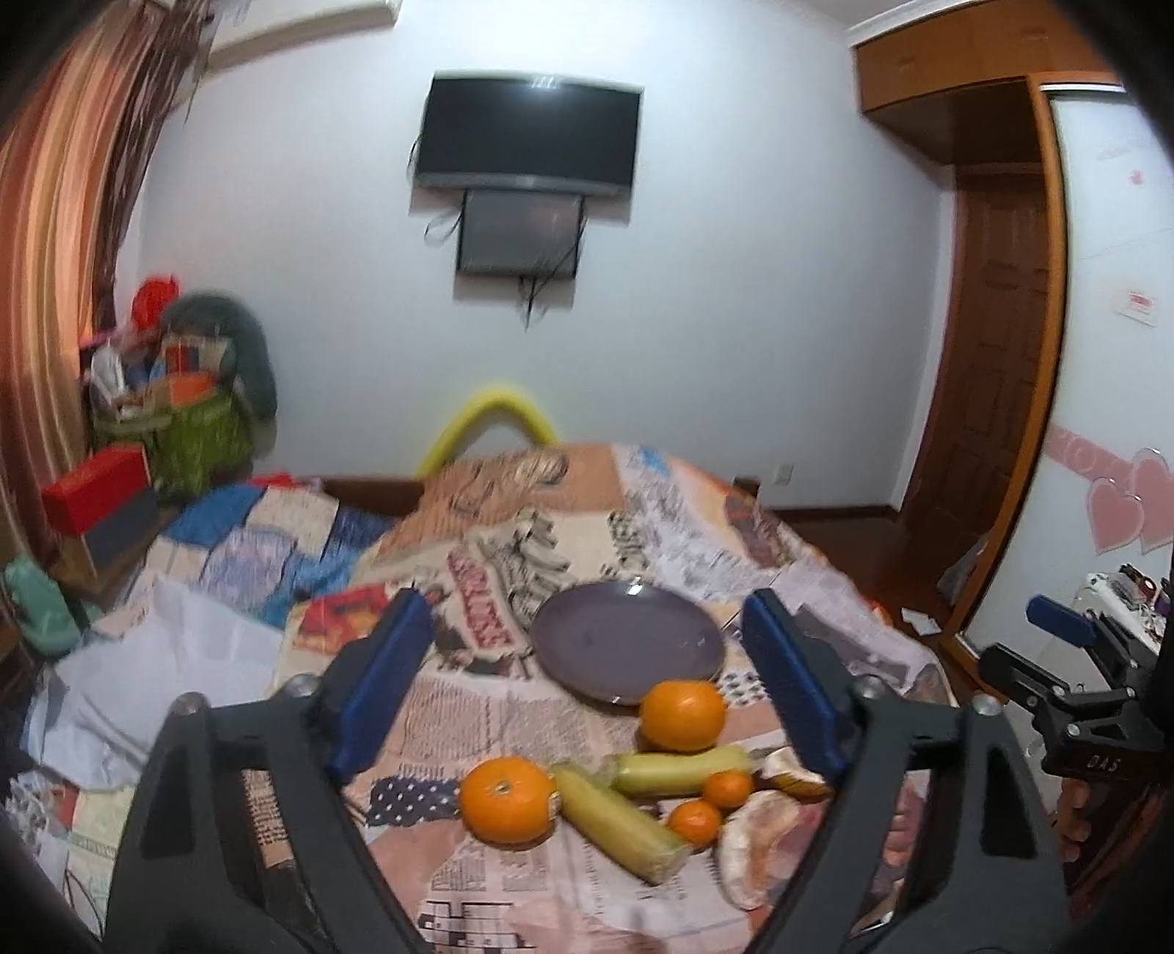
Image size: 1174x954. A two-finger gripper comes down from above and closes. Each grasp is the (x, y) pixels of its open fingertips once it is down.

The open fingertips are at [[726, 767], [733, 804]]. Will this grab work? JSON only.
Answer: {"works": true}

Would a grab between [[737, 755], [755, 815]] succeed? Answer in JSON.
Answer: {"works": false, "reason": "slips"}

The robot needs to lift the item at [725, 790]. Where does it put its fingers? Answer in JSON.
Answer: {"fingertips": [[729, 765], [732, 808]]}

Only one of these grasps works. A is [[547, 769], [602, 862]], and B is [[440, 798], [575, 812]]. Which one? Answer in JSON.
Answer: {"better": "B", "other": "slips"}

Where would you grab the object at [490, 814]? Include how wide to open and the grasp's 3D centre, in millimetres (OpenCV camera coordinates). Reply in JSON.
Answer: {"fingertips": [[443, 801], [572, 811]], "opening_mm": 86, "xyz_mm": [-53, 219, 232]}

